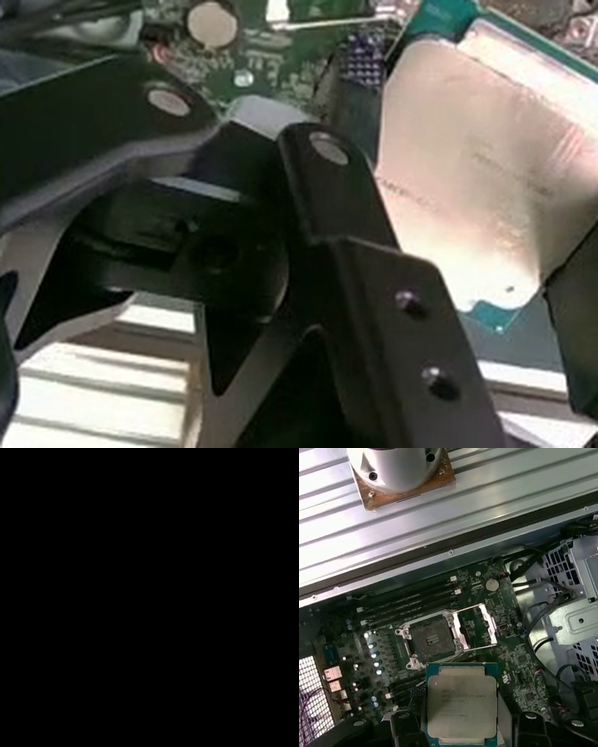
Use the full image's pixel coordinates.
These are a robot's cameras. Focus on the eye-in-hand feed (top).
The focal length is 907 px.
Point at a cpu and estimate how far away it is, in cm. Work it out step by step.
Location: (508, 151)
Opposite edges: (383, 96), (590, 227)
Size in pixels = sqrt((590 - 383)^2 + (227 - 96)^2) = 245 px
True size ≈ 4.0 cm
Depth = focal length * true size / size in pixels = 907 * 4.0 / 245 = 14.8 cm
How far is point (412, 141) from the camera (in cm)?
14.2
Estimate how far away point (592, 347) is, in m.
0.137
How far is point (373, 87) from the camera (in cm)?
13.4
